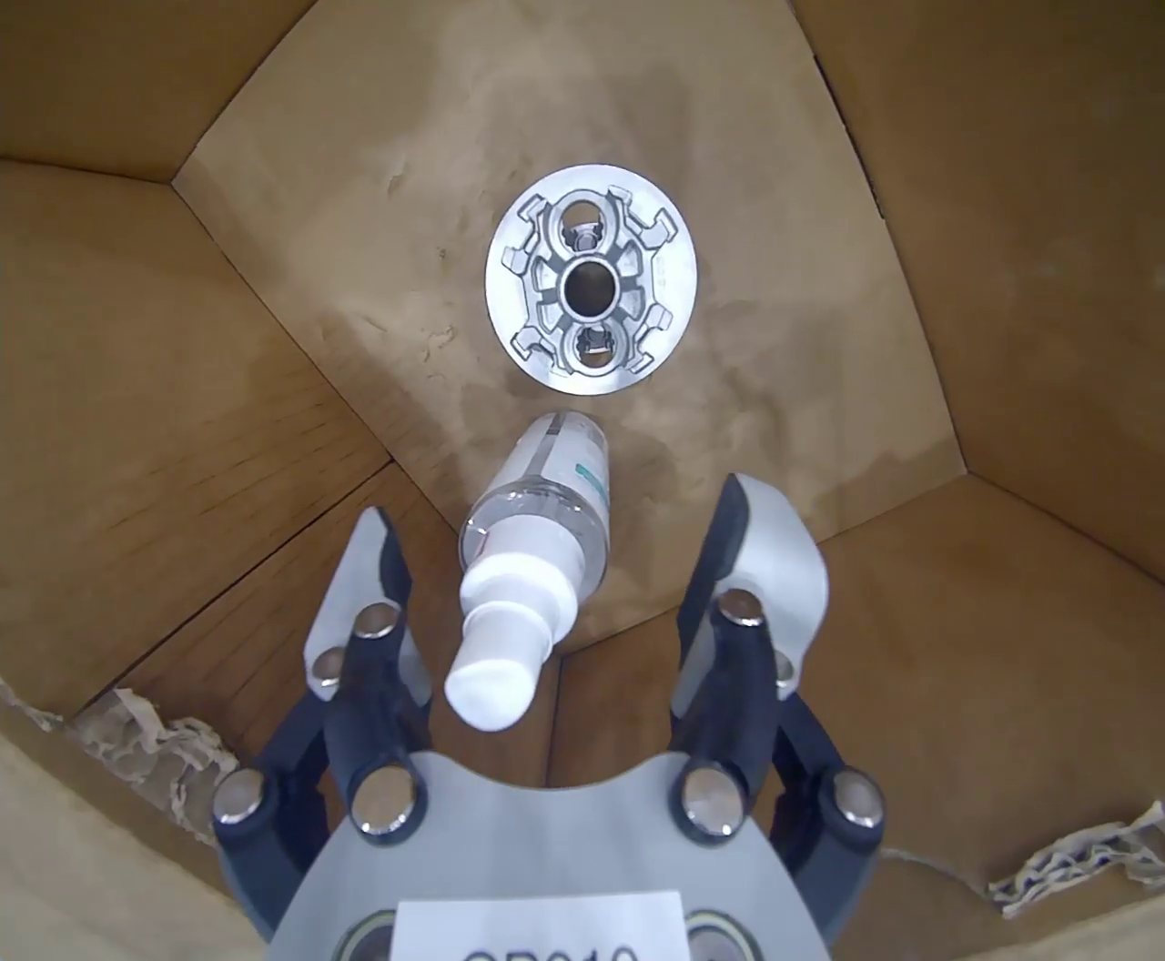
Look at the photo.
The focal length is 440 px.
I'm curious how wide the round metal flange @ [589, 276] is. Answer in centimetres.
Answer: 7.8 cm.
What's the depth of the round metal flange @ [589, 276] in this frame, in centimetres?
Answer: 15.8 cm.
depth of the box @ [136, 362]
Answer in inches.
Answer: 4.9 in.
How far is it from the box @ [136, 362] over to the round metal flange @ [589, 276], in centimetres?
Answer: 14.6 cm.
